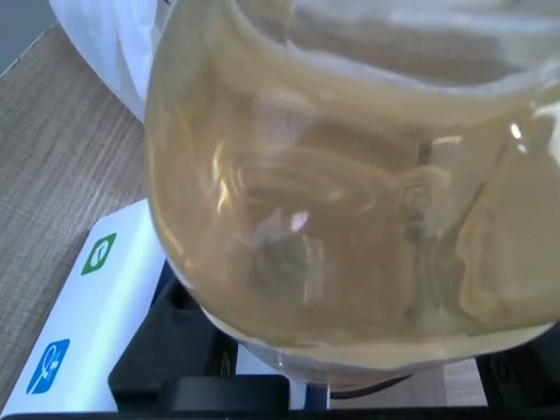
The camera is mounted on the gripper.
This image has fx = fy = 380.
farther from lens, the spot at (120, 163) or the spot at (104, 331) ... The spot at (120, 163).
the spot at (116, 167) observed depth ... 21 cm.
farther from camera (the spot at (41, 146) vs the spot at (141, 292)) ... The spot at (41, 146).
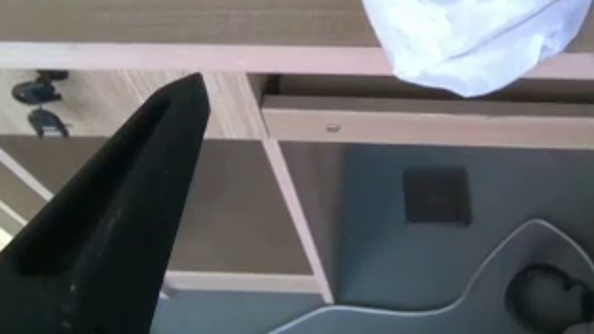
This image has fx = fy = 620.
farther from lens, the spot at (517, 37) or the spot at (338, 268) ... The spot at (338, 268).
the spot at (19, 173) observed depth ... 69 cm.
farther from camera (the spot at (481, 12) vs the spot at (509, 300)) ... The spot at (509, 300).
